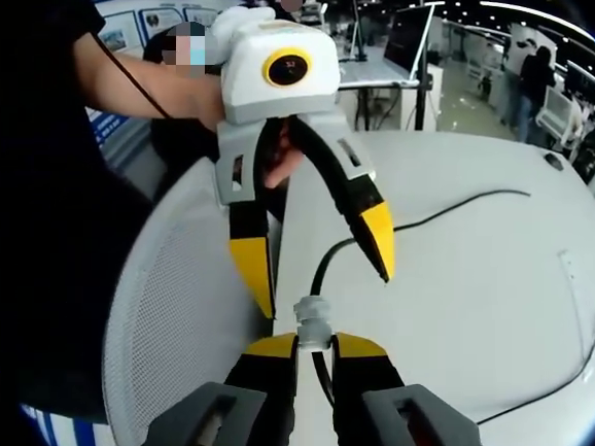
### How far into the scene is point <424, 87>, counting from the camera? Reply in plain English.
It's 49.6 cm away.

### does the camera sit more than 60 cm from point <488, 230>
no

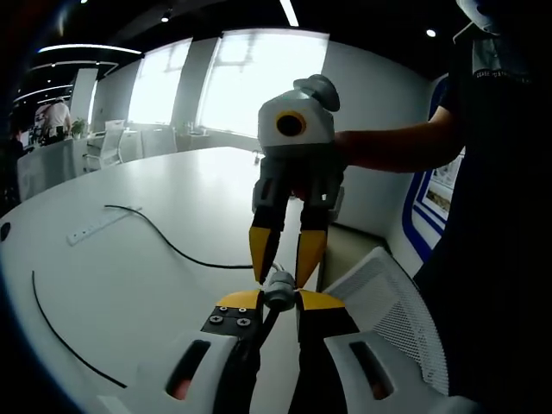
### How far into the scene is point <200, 298>, counting from the camera? Reply in plain English.
It's 28.3 cm away.

### does the camera sit more than 10 cm from point <318, 134>
yes

